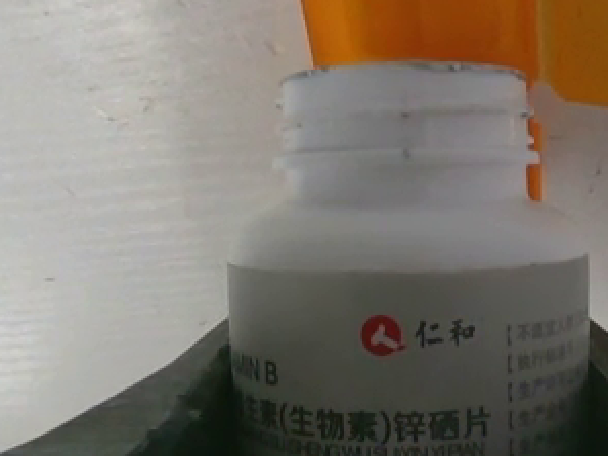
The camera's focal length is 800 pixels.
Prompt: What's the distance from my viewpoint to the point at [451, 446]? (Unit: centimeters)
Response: I'd estimate 9.2 centimeters.

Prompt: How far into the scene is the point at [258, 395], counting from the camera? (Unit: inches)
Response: Somewhere near 4.0 inches.

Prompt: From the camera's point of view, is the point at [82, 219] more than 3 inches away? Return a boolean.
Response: true

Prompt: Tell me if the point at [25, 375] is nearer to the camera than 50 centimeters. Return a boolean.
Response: true

